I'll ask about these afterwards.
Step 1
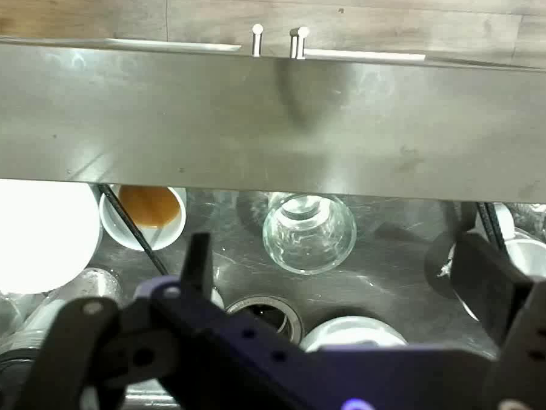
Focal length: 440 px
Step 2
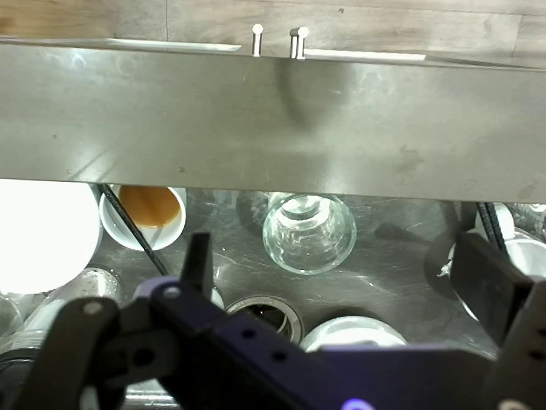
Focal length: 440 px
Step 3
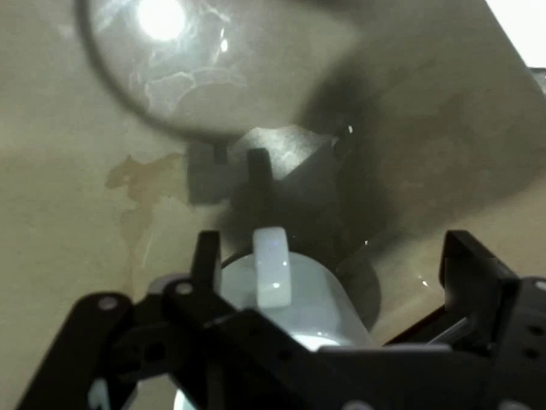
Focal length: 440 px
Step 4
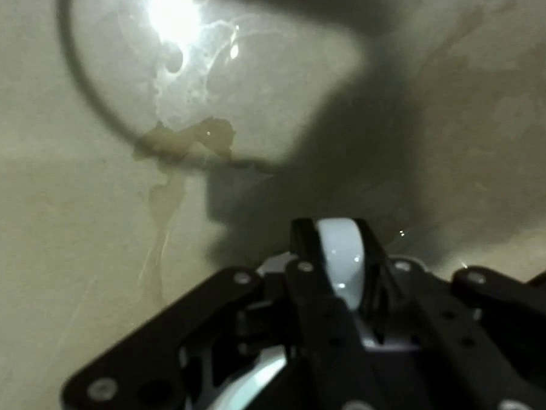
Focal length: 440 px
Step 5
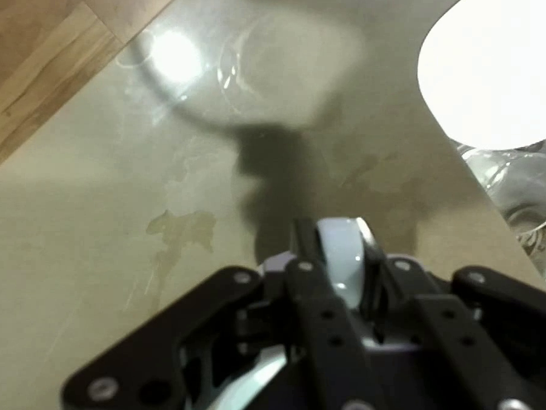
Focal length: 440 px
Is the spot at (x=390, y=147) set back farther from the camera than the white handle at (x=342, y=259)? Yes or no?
yes
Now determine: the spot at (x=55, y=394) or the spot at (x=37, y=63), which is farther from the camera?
The spot at (x=37, y=63) is further.
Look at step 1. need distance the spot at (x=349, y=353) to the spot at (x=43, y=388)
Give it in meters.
Roughly 0.062 meters.
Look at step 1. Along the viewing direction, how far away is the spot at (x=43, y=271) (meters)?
That's 0.464 meters.
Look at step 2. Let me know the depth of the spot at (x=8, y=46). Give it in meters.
The camera is 0.286 meters from the spot at (x=8, y=46).
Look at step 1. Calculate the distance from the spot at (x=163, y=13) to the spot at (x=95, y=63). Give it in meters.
I'd say 1.009 meters.
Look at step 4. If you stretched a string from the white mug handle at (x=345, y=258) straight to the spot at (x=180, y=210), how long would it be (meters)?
Around 0.087 meters, point to point.
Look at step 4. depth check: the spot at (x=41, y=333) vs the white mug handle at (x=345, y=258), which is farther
The spot at (x=41, y=333) is further away.
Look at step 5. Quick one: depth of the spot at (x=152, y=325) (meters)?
The camera is 0.100 meters from the spot at (x=152, y=325).
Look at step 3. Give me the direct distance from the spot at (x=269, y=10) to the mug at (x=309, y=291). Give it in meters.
Looks like 0.118 meters.
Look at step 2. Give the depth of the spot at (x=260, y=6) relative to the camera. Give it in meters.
1.183 meters.
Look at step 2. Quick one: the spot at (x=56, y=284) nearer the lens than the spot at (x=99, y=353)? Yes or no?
no
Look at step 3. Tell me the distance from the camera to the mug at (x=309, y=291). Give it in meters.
I'd estimate 0.192 meters.
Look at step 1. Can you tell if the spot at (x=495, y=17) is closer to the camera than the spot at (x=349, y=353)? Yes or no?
no
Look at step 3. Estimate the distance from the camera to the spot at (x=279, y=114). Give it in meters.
0.201 meters or so.
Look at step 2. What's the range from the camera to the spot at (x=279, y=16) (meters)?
1.193 meters, roughly.
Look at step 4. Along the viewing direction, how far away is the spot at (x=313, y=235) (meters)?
About 0.152 meters from the camera.
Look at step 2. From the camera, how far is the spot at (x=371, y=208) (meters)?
Roughly 0.549 meters.
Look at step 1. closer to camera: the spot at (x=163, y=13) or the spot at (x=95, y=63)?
It looks like the spot at (x=95, y=63) is nearer.
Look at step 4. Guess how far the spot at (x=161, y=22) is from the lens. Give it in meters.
The depth is 0.164 meters.
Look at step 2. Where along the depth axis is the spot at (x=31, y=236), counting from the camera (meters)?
The depth is 0.454 meters.
